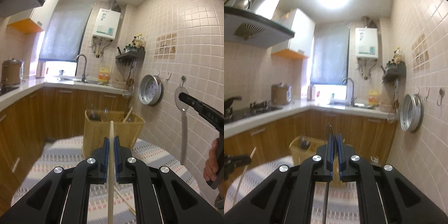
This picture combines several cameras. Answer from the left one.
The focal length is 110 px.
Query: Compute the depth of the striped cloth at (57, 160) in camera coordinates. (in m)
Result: 0.27 meters
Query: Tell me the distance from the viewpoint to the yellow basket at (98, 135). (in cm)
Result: 28 centimeters
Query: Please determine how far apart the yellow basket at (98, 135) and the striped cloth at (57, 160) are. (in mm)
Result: 158 millimeters
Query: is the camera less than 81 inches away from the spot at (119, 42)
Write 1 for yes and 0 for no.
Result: 1
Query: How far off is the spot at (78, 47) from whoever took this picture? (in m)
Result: 1.36 meters
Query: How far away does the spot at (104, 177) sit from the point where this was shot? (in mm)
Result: 64 millimeters
